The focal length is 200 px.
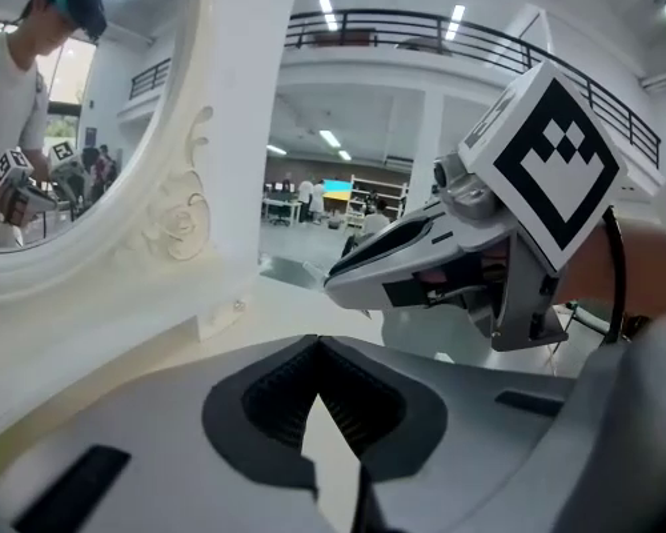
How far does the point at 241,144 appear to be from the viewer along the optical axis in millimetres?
434

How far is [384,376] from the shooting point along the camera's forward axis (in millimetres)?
72

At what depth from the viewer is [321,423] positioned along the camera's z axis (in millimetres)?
235

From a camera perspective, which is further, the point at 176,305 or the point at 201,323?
the point at 201,323

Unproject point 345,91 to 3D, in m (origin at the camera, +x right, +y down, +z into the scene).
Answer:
(0.224, -2.399, 2.153)

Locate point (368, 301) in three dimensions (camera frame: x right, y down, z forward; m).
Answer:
(0.023, 0.023, 0.133)

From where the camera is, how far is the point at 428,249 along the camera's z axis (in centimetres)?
10.5

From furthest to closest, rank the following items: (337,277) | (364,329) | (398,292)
(364,329) → (337,277) → (398,292)

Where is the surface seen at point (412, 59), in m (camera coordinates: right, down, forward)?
(0.979, -2.299, 1.502)

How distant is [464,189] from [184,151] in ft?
1.311

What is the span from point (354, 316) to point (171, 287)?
39.0 cm

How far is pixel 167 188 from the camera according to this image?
0.255 meters

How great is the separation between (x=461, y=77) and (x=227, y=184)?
2846mm

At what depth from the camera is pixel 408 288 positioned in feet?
0.369

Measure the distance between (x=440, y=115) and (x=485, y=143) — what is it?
8.491 ft

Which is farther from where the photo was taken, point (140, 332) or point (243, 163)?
point (243, 163)

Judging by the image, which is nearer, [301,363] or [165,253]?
[301,363]

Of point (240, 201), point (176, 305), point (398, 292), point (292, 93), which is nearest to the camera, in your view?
point (398, 292)

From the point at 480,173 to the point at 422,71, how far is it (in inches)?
111.82

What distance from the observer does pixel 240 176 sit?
473mm

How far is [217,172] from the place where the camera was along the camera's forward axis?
1.210 ft

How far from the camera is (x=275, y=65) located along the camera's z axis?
17.93 inches

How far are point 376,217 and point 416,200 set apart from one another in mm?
1082
